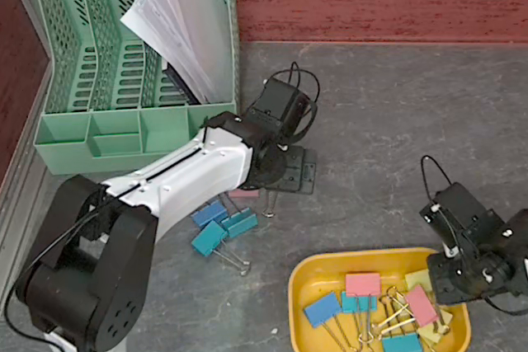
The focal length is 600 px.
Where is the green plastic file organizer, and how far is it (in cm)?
(110, 89), 113.4 cm
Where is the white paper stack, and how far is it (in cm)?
(183, 2), 95.0 cm
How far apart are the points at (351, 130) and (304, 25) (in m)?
0.269
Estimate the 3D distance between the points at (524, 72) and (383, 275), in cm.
53.5
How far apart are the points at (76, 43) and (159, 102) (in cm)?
23.0
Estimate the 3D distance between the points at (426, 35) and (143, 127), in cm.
60.7
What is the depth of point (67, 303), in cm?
49.6
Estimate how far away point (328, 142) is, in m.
1.086
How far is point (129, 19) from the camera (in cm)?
89.8
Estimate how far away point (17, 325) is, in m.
0.874
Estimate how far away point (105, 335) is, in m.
0.490
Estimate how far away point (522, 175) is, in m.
1.048
